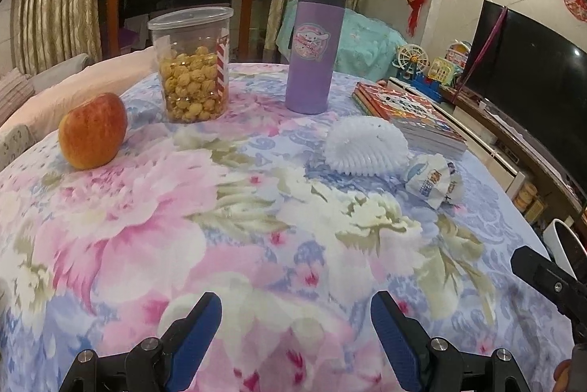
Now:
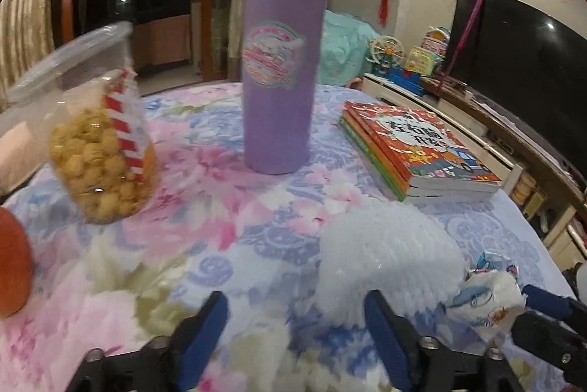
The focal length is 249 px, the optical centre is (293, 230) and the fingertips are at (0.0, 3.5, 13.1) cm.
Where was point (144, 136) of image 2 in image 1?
[227, 75]
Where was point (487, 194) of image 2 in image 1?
[455, 150]
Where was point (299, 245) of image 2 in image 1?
[315, 140]
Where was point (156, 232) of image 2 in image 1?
[228, 126]
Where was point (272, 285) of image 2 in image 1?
[297, 153]
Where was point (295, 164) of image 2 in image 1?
[317, 110]
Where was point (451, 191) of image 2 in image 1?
[421, 138]
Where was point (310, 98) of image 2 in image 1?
[330, 72]
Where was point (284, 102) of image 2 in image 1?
[314, 69]
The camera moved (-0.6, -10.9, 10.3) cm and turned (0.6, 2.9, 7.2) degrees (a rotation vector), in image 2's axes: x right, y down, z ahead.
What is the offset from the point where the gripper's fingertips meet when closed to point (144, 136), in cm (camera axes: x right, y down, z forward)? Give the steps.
Match in image 1: (227, 75)
Lens distortion: too large to triangulate
Estimated depth ≈ 15.6 cm
Right of the camera ≈ -11.5 cm
Down from the camera ≈ -7.3 cm
From the fingertips = (right, down, depth) - fingertips = (-11.5, -7.3, 15.6) - (0.0, 3.5, 13.1) = (-11.5, -10.8, 2.5) cm
Between the fingers? no
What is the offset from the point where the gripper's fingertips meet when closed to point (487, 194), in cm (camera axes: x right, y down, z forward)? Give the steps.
Match in image 1: (455, 150)
Lens distortion: too large to triangulate
Estimated depth ≈ 21.8 cm
Right of the camera ≈ 22.2 cm
Down from the camera ≈ -4.1 cm
From the fingertips = (right, down, depth) - fingertips = (22.2, -4.1, 21.8) - (0.0, 3.5, 13.1) = (22.2, -7.6, 8.7) cm
Between the fingers? no
